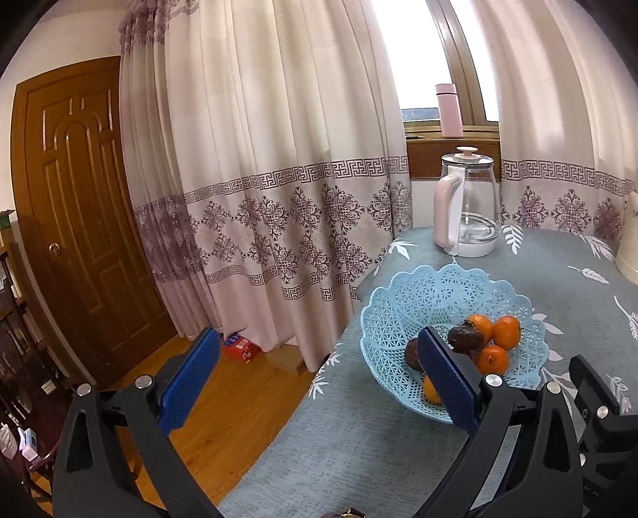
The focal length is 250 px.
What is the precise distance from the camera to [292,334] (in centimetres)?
119.1

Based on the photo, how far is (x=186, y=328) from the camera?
137.9 centimetres

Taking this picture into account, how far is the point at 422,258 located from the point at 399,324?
0.204 meters

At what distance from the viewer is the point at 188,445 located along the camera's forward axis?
2.516 ft

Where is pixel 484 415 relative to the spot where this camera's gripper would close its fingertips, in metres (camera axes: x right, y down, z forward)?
(0.049, 0.010, -0.083)

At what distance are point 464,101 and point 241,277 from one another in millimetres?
1155

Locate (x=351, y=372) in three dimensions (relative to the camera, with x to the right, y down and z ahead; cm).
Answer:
(3.8, 12.4, 25.3)

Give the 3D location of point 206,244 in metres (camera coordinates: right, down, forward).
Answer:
(-0.516, -0.078, 1.069)

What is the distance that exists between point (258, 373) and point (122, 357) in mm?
1014

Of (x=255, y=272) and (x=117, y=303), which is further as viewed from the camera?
(x=117, y=303)

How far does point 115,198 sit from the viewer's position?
1.104 meters

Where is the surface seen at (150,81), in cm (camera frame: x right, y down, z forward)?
(-92.1, -99.6, 84.1)

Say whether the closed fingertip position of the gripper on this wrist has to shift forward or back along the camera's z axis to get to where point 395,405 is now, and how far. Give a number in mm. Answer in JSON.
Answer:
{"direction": "forward", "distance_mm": 70}

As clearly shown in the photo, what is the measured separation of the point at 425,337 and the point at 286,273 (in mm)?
762

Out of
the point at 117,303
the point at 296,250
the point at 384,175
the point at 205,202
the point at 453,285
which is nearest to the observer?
the point at 453,285

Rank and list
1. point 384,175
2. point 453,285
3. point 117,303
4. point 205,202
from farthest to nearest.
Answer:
point 117,303
point 205,202
point 384,175
point 453,285

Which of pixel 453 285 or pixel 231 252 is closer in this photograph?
pixel 453 285

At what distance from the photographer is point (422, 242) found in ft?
1.634

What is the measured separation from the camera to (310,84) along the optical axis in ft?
1.887

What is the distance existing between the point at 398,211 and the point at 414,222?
72mm

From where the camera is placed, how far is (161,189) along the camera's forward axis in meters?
1.064

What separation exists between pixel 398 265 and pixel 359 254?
318 mm

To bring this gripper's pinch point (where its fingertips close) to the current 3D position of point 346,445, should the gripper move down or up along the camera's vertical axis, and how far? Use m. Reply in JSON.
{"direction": "down", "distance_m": 0.130}

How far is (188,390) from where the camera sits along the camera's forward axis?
74mm

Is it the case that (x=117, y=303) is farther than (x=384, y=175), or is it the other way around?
(x=117, y=303)

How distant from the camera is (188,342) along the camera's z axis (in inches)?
55.89

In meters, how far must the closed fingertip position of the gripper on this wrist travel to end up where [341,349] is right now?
0.177
